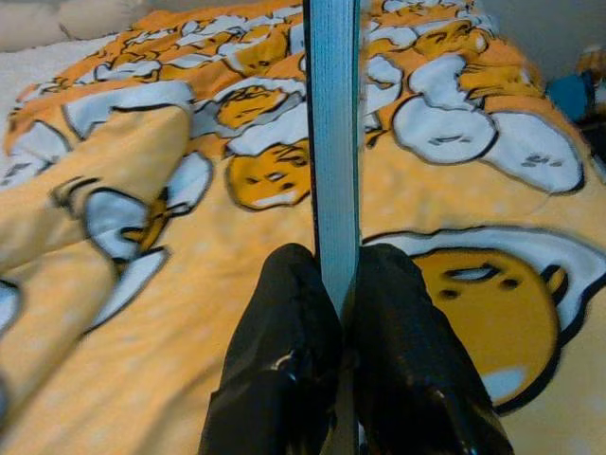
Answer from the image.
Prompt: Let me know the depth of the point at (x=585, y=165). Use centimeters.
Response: Roughly 37.6 centimeters

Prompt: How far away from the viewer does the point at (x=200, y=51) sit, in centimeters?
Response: Roughly 85.4 centimeters

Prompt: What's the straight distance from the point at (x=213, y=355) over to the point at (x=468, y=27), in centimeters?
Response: Roughly 73.0 centimeters

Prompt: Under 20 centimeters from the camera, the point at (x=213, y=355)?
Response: No

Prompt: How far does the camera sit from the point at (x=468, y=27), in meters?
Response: Roughly 0.705 meters

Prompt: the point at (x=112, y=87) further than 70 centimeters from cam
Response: No

